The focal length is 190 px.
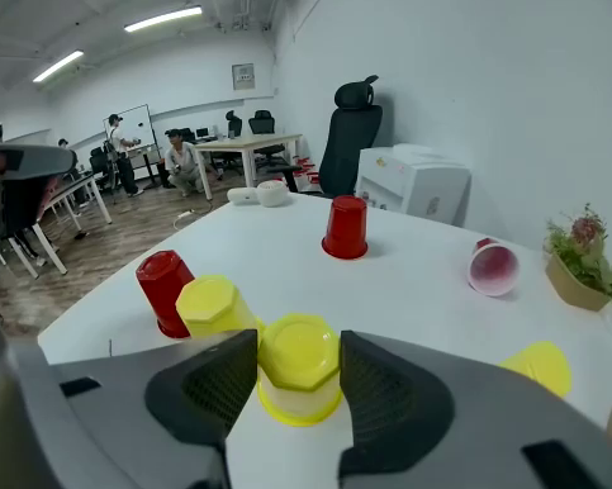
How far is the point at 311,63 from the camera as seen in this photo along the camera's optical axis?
1548 millimetres

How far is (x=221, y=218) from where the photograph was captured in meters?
0.393

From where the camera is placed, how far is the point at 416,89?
0.617m

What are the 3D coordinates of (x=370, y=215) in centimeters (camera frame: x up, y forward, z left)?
(6.0, 38.8, -13.7)

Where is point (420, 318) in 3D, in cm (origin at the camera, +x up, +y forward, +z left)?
(-8.6, 19.5, -13.1)

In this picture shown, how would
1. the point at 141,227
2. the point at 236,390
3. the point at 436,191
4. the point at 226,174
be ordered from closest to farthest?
the point at 236,390
the point at 436,191
the point at 141,227
the point at 226,174

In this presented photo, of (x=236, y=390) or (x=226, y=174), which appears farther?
(x=226, y=174)

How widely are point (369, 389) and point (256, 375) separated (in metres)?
0.061

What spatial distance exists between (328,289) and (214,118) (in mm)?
4836

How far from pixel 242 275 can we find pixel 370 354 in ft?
0.713

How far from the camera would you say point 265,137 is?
2095mm

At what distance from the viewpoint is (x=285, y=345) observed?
97mm

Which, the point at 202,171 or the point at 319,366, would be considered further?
the point at 202,171

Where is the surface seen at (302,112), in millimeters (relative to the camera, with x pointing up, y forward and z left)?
(1730, 2172, 43)

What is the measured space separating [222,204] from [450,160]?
242.2 centimetres

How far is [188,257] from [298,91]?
2.777 metres

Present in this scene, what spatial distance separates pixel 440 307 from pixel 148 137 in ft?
17.405

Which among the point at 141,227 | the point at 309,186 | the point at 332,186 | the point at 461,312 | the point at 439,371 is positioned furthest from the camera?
the point at 141,227

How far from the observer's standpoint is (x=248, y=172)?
181.4cm

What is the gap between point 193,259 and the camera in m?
0.284

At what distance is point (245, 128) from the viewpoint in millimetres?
3821

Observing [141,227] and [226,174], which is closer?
[141,227]

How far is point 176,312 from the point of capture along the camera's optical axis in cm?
16.5
